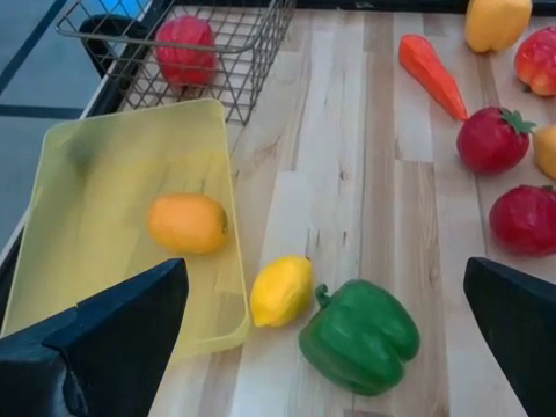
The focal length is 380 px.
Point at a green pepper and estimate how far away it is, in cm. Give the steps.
Location: (359, 337)
Opposite edges: (337, 385), (381, 289)
Apparent span = √((381 - 337)² + (385 - 289)²) = 106 px
True span ≈ 7.9 cm
Depth = focal length · true span / apparent span = 380 · 7.9 / 106 = 28.3 cm
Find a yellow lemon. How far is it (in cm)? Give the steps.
Location: (284, 282)
Opposite edges: (282, 257), (282, 324)
Apparent span = 324 - 257 = 67 px
True span ≈ 5.6 cm
Depth = focal length · true span / apparent span = 380 · 5.6 / 67 = 31.8 cm
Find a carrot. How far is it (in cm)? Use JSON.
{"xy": [418, 57], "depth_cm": 47.7}
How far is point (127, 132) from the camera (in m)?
0.415
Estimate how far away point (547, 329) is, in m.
0.076
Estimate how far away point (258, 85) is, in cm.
50.6
